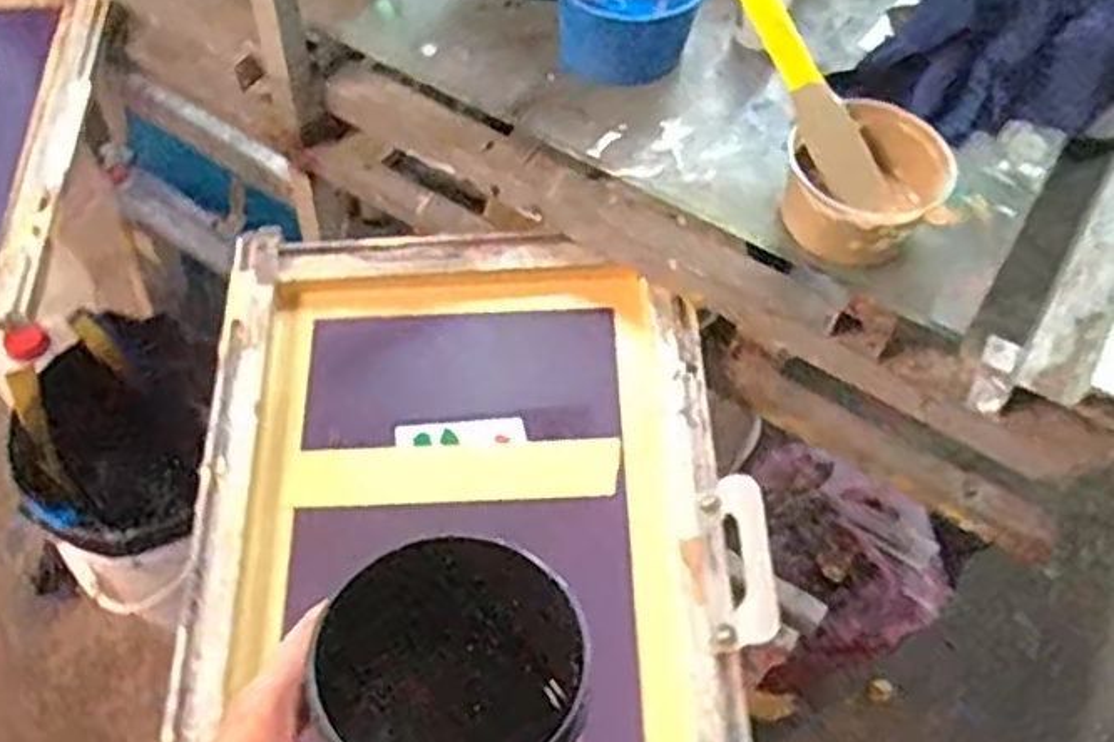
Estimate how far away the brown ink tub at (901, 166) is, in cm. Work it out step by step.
Endpoints: (784, 183), (956, 183)
Real size ≈ 12.6 cm
Size in pixels = 956 - 784 = 172 px
Focal length ≈ 1030 px
Distance from the camera = focal length · real size / size in pixels = 1030 · 12.6 / 172 = 75.5 cm
